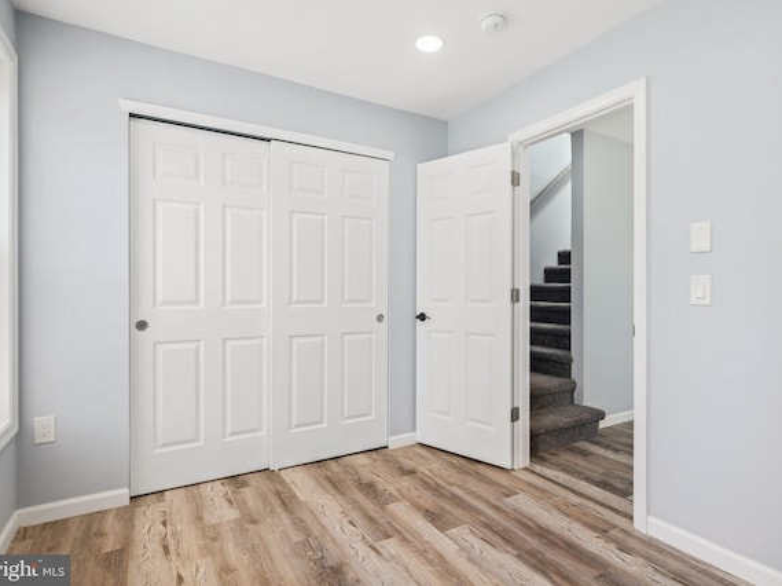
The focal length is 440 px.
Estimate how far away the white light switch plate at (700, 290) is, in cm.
186.3
